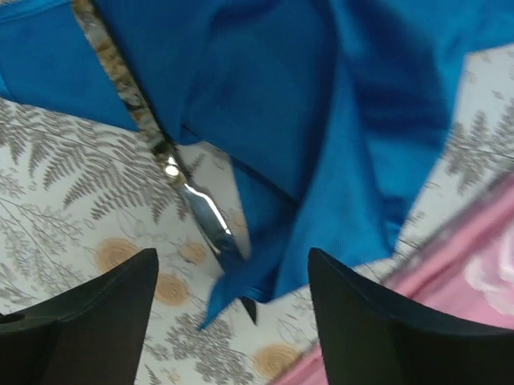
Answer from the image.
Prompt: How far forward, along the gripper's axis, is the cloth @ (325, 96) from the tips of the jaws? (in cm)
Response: It's 5.8 cm.

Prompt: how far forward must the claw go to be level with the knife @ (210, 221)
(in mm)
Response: About 62 mm, forward only.

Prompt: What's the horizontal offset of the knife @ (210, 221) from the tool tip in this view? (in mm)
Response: Around 15 mm left.

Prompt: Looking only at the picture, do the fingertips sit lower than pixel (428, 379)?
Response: No.

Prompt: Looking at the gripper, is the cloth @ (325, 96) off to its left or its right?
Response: That's right.

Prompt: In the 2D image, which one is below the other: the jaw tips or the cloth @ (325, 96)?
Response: The jaw tips appear below the cloth @ (325, 96) in the 2D image.

